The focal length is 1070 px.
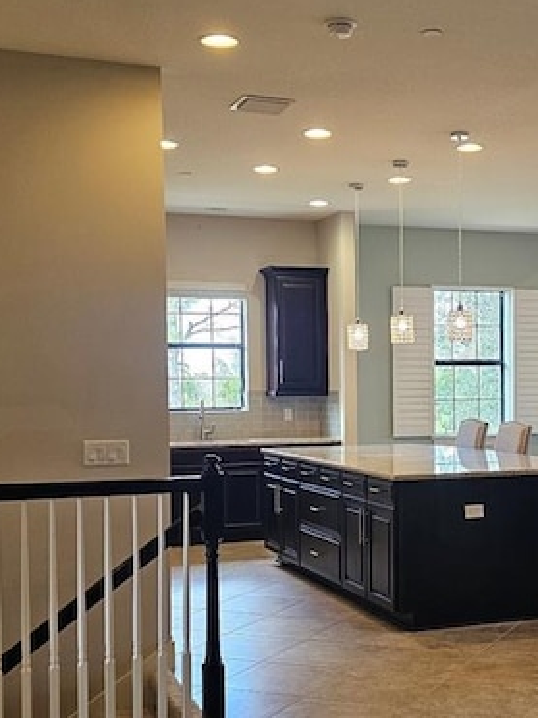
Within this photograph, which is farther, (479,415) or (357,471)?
(479,415)

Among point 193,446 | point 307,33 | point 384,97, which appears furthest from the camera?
point 193,446

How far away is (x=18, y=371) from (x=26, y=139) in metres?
0.99

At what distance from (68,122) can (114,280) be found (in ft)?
2.34

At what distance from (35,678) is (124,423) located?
1157 mm

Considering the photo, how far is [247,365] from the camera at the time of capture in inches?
380

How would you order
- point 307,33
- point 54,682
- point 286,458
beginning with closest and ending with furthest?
point 54,682, point 307,33, point 286,458

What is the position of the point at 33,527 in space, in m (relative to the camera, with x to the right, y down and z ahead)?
(-1.00, 0.73, 4.71)

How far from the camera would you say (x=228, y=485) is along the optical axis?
908 centimetres

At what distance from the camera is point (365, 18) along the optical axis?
4.24 metres

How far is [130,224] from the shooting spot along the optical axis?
16.1 ft

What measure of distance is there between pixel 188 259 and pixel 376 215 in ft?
5.56

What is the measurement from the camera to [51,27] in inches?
176

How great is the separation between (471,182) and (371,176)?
75 centimetres

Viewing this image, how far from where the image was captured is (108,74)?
4940mm

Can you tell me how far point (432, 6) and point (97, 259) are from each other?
1817 millimetres

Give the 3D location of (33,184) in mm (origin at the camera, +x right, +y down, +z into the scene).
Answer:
(-995, -743, 4773)

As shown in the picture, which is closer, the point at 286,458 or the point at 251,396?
the point at 286,458

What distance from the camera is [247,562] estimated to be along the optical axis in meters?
8.24

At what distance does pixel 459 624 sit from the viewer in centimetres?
582

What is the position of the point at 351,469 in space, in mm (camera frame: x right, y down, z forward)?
(485, 645, 6184)

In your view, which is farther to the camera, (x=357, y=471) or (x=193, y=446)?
(x=193, y=446)

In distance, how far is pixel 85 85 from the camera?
491 centimetres
